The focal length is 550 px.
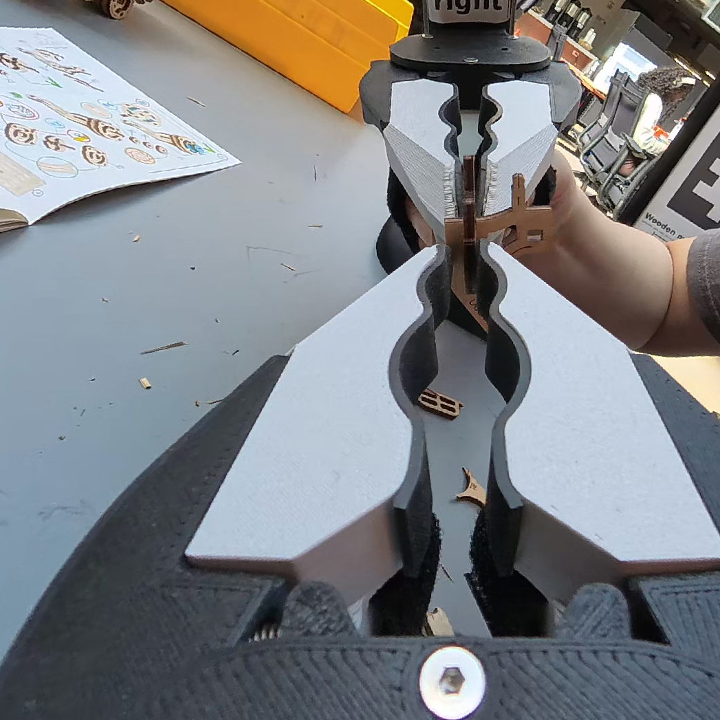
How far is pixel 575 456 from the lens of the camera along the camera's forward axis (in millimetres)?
74

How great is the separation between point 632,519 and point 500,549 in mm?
19

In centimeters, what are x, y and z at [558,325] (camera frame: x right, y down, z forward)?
(3.7, -0.6, 9.7)

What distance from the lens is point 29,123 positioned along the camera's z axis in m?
0.28

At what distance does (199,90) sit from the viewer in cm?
41.7

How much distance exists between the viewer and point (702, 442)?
0.07m

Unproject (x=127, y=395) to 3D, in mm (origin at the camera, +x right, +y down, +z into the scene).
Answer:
(-76, 10, 214)

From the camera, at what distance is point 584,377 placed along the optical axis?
3.36 inches

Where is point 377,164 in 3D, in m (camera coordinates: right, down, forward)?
(0.020, -0.177, 0.487)

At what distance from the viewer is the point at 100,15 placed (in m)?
0.42

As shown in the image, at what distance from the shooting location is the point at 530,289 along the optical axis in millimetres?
106

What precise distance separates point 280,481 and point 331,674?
28 mm

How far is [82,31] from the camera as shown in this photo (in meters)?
0.39

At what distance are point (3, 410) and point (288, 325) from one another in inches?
4.55

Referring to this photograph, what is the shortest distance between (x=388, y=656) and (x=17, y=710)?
0.04 m

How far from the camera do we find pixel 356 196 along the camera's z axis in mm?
419
